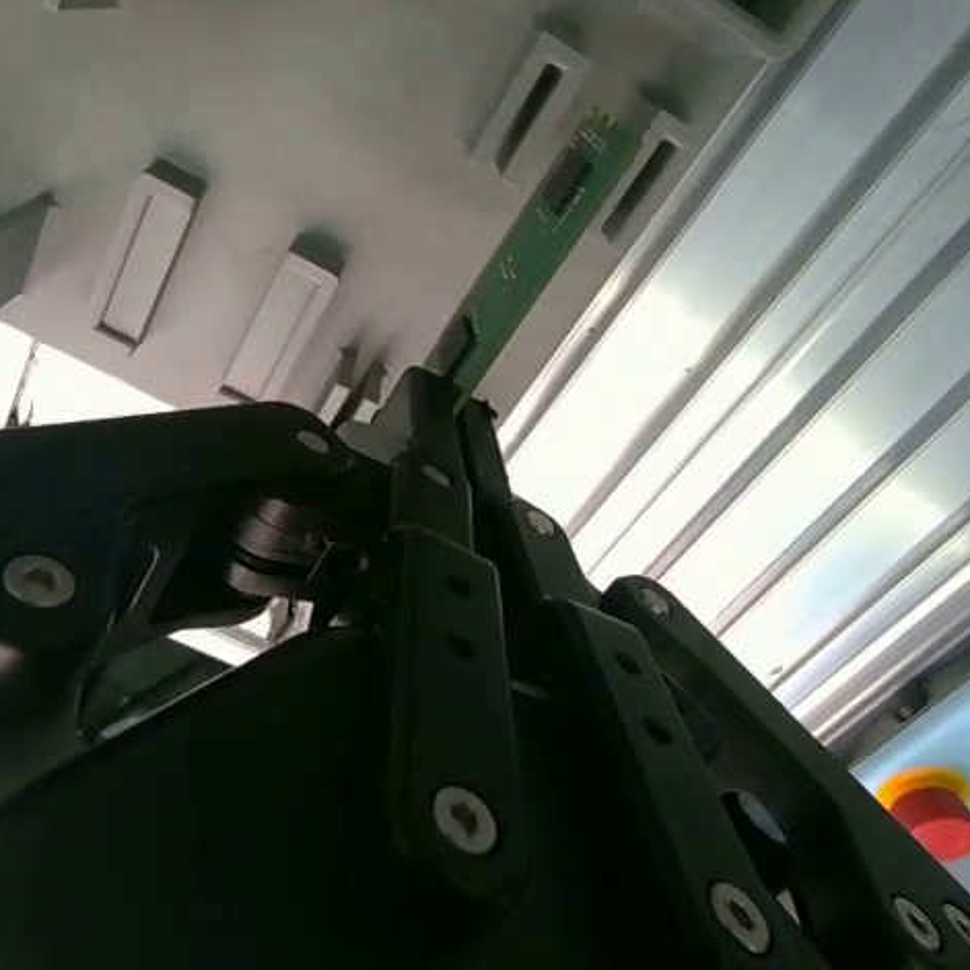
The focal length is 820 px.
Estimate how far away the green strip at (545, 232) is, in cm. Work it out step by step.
Real span ~ 5.7 cm
Opposite edges: (446, 378), (617, 126)
Span in the image = sqrt((617 - 446)**2 + (378 - 126)**2) = 305 px
Depth = focal length * real span / span in the image = 820 * 5.7 / 305 = 15.3 cm
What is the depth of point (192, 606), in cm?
10.9
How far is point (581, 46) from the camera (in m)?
0.220
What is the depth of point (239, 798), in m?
0.067
